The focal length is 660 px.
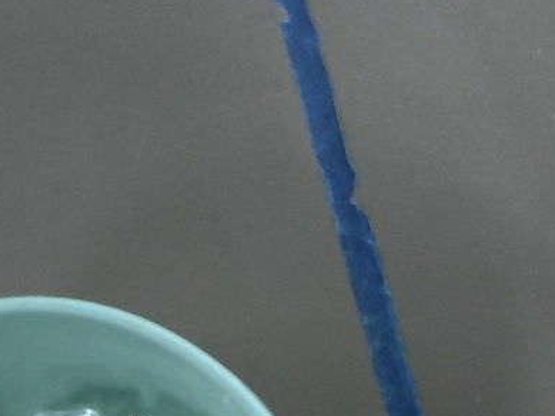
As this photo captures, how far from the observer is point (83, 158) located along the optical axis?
0.199m

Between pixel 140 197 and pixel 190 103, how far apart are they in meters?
0.032

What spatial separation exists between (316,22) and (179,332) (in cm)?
10.0

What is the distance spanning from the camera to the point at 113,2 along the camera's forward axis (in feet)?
0.666

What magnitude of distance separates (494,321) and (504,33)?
0.269ft

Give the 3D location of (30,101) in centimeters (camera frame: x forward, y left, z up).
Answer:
(20.3, 7.5, 3.2)

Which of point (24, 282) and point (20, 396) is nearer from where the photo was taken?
point (20, 396)

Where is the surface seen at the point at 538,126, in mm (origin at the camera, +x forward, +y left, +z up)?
(187, -74, 23)

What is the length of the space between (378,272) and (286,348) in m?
0.034

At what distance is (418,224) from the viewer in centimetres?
18.7

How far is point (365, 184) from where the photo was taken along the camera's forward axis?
190 mm

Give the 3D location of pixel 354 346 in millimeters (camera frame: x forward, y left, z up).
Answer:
(185, -22, -39)

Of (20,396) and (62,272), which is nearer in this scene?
(20,396)

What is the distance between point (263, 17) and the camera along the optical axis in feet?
0.649

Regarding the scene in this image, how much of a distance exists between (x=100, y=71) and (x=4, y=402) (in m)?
0.099

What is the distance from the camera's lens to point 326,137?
192 millimetres

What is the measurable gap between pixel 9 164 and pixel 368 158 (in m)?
0.108

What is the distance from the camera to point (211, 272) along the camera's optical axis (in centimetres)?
19.2

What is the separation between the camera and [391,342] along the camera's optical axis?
0.605 ft

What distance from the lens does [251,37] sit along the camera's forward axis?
7.78 inches
